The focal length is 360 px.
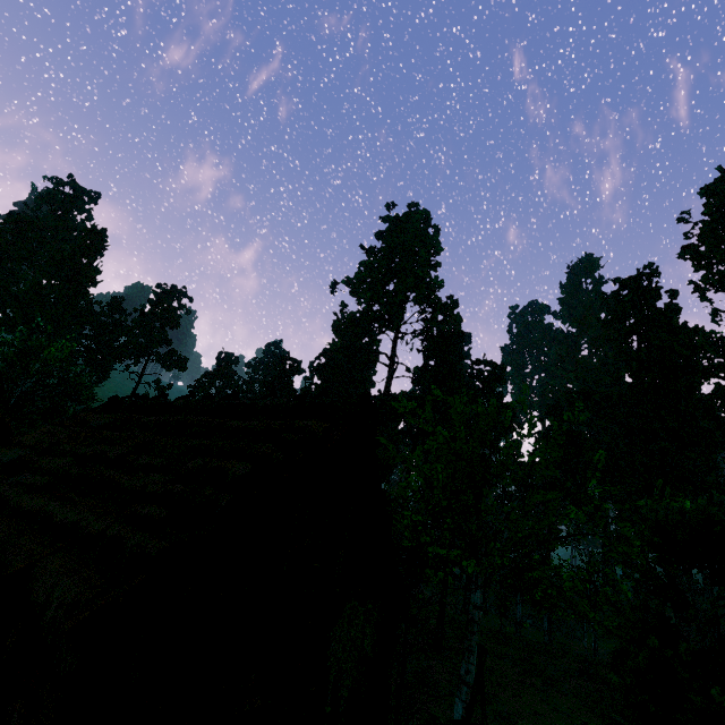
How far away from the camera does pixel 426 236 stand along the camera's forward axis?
51.8 m

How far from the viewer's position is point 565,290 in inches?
3127

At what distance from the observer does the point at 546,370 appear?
7256 centimetres

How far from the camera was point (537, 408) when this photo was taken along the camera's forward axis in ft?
231

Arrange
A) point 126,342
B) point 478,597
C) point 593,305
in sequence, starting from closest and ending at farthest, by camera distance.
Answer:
point 478,597 → point 126,342 → point 593,305

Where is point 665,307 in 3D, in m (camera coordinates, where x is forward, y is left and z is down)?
(38.28, -32.00, -5.80)

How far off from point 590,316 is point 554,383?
54.0ft

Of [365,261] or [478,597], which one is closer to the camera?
[478,597]

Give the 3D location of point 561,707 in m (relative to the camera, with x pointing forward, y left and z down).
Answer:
(15.73, -8.63, 14.97)

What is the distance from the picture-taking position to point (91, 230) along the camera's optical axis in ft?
176

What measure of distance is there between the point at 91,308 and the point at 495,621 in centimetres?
6777

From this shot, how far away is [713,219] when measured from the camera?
3500cm

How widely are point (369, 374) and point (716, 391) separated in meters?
43.4

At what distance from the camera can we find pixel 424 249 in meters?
49.1

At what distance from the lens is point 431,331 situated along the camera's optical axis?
52.8 metres

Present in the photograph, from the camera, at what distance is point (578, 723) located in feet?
48.0

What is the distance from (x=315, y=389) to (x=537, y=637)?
4280 cm

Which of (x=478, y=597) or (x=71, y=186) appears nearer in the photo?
(x=478, y=597)

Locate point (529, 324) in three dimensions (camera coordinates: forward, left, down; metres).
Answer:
(79.88, -36.82, -8.36)

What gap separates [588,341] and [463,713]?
7600cm

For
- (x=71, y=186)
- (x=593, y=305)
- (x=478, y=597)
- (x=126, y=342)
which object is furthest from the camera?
(x=593, y=305)

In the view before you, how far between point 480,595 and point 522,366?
73724mm
